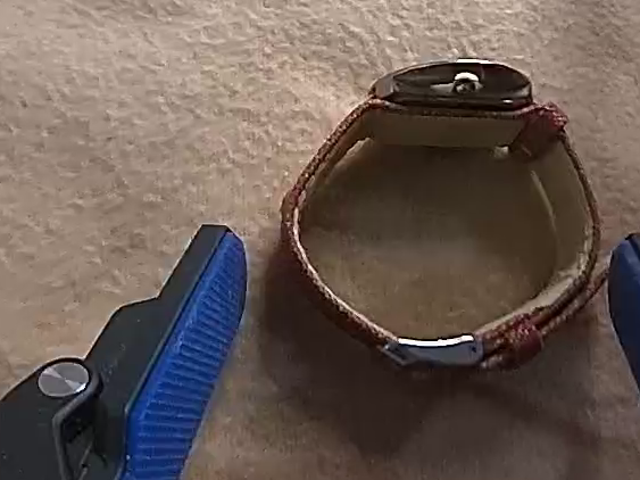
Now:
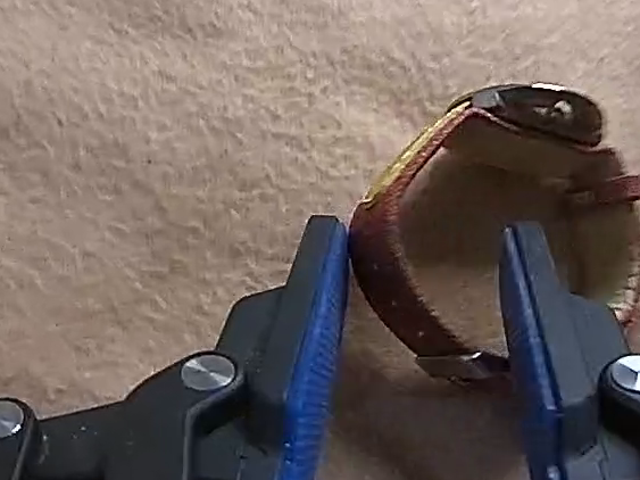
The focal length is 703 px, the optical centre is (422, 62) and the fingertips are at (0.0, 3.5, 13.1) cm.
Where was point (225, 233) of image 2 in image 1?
[183, 207]
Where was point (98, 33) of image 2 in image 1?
[62, 17]
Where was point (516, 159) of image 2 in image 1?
[446, 136]
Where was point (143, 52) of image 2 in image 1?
[106, 33]
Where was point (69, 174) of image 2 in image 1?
[33, 154]
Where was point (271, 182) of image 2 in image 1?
[228, 157]
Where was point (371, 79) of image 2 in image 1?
[329, 53]
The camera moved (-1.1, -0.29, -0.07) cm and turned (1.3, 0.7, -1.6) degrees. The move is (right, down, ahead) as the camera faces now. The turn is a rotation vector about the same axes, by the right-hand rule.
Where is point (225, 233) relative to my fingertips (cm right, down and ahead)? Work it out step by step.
In image 1: (183, 207)
Lens distortion: too large to triangulate
Depth by eye: about 12.7 cm
Right of the camera: about -3.7 cm
Down from the camera: about 3.2 cm
From the fingertips = (right, down, depth) - fingertips = (-3.7, 3.2, 12.7) - (0.0, 3.5, 13.1) = (-3.7, -0.3, -0.4) cm
Between the fingers? maybe
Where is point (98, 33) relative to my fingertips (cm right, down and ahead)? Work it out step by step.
In image 1: (62, 17)
Lens distortion: too large to triangulate
Depth by eye: about 13.9 cm
Right of the camera: about -6.9 cm
Down from the camera: about -0.6 cm
From the fingertips = (right, down, depth) - fingertips = (-6.9, -0.6, 13.9) - (0.0, 3.5, 13.1) = (-6.9, -4.1, 0.8) cm
Between the fingers? no
